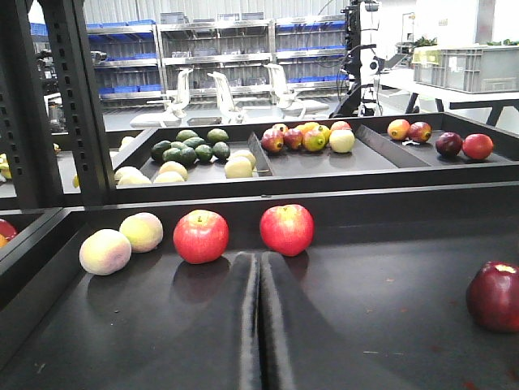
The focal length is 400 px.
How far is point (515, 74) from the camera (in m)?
2.007
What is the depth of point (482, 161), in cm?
118.6
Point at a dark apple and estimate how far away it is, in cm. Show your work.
Position in the image: (496, 296)
Edges: (492, 261), (492, 330)
Size in the image = 330 - 261 = 69 px
Real size ≈ 8.4 cm
Depth = focal length * real size / size in the image = 400 * 8.4 / 69 = 48.7 cm
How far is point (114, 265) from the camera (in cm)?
68.2
